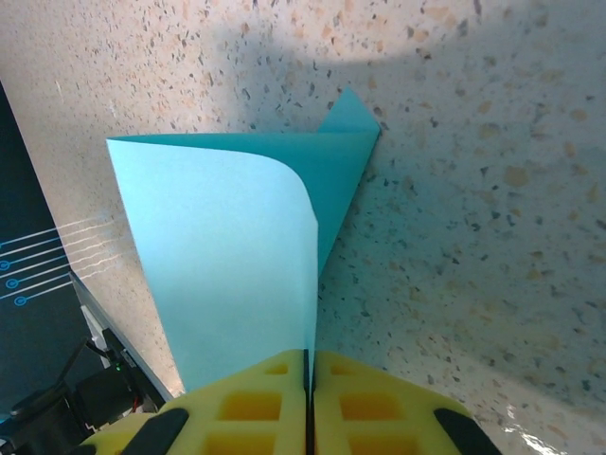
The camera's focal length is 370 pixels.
what is distance of pixel (564,258) to the camera
The camera is 0.07 m from pixel (564,258).

Which is farther from the spot the photo was taken from, pixel (157,87) or pixel (73,241)?
Pixel (73,241) lies farther out.

Now find how far pixel (266,363) is from pixel (254,300).
The distance is about 0.03 m.

Depth of pixel (556,137) from the viewer?
Maybe 0.06 m.

Camera distance of pixel (266,363)?
It's roughly 0.08 m from the lens.

